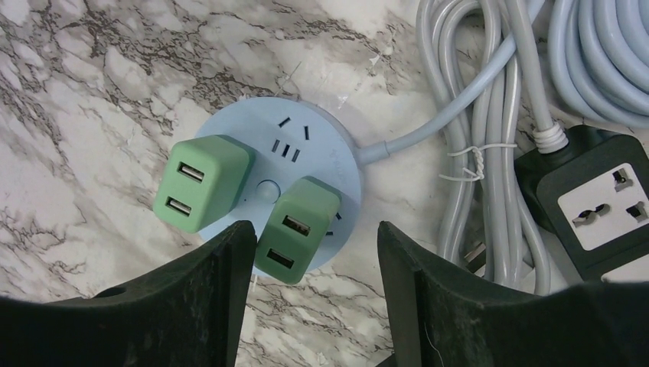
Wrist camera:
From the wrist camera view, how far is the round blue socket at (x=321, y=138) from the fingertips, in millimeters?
54 millimeters
